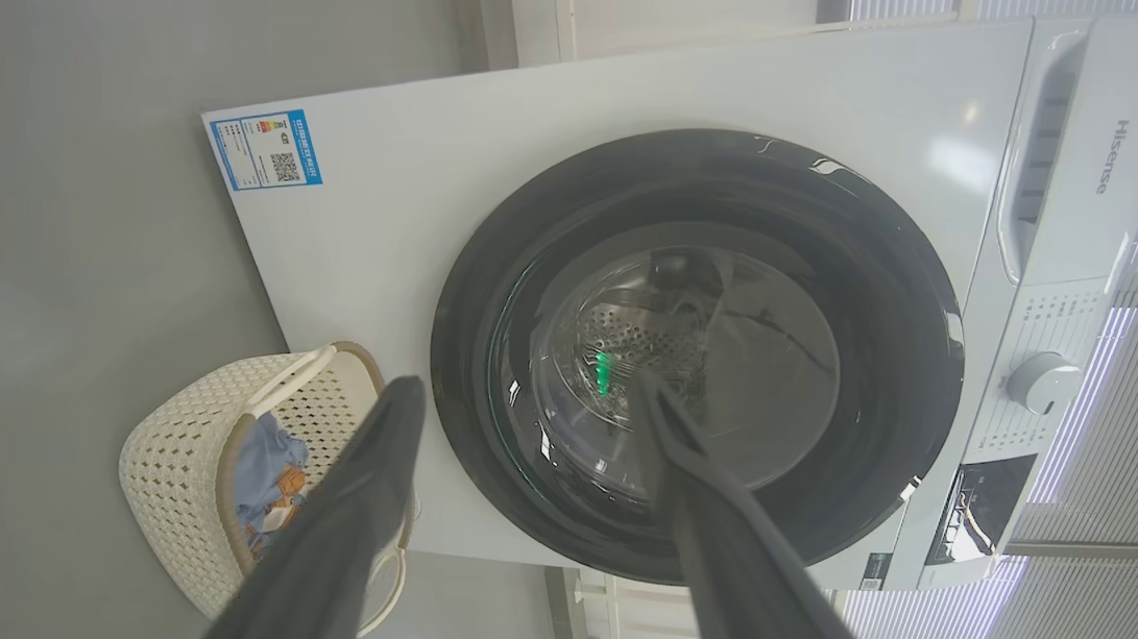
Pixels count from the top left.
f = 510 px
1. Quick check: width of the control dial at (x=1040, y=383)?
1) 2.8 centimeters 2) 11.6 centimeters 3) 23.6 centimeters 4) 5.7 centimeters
4) 5.7 centimeters
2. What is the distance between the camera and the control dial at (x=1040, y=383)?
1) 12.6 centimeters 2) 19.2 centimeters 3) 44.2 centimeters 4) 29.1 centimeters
3) 44.2 centimeters
